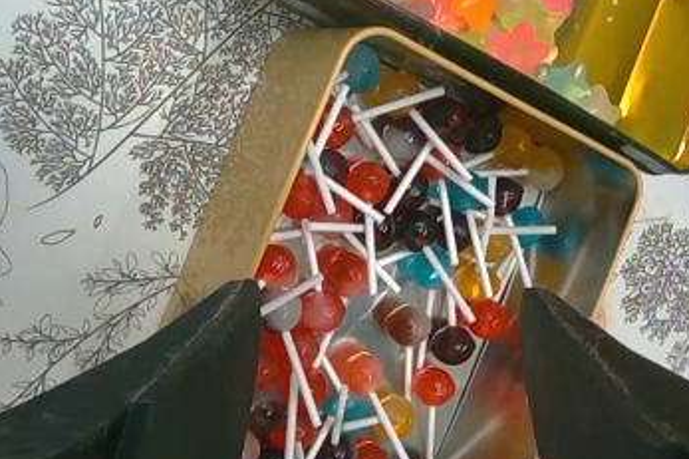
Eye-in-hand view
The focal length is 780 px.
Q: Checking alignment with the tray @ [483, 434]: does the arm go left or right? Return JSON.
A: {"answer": "right"}
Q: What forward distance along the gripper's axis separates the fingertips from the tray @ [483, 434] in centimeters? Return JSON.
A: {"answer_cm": 3.3}
